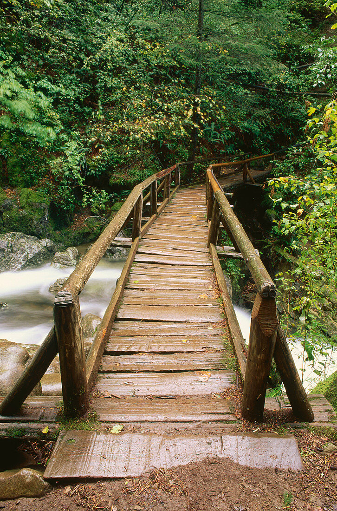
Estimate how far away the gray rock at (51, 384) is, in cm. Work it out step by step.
Edges: (51, 373), (51, 396)
True span ≈ 30.8 cm
Span in the image = 396 - 373 = 23 px
Focal length ≈ 280 px
Depth = focal length * true span / span in the image = 280 * 30.8 / 23 = 375.0 cm
